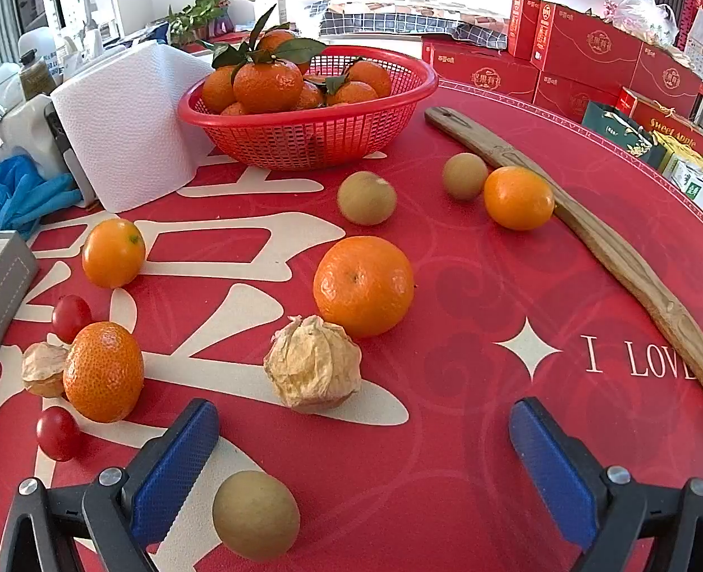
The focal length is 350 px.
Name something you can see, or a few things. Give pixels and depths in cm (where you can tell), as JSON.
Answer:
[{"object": "red plastic mesh basket", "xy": [310, 131]}, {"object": "white paper towel roll", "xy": [119, 128], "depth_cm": 15.3}, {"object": "dimpled oval mandarin", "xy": [104, 371], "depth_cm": 9.2}, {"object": "smooth olive-brown round fruit", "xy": [255, 514], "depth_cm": 7.2}, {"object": "large glossy round orange", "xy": [363, 286], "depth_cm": 11.1}, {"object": "papery tan husked physalis", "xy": [313, 363], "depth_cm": 9.8}]

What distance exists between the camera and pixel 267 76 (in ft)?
0.536

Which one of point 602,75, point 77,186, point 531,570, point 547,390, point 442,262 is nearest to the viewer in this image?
point 531,570

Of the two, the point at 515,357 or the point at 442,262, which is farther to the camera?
the point at 442,262

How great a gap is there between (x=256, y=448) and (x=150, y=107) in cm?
19.0

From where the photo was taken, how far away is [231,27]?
1348mm

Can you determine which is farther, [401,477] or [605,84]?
[605,84]

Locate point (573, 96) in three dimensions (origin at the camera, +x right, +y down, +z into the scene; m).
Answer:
(0.815, -0.724, 0.949)

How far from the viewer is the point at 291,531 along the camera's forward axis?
0.247 feet

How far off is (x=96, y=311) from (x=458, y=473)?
18.0 centimetres

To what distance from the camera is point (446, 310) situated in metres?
0.137

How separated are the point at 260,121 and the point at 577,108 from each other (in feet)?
4.466

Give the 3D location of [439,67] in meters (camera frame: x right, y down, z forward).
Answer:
(0.305, -0.785, 1.025)

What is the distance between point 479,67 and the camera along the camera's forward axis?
0.993 metres

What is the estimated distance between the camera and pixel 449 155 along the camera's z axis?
214mm

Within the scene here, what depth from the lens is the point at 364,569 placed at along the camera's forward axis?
0.258 ft

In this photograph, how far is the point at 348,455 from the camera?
103mm

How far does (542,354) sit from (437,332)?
45 mm
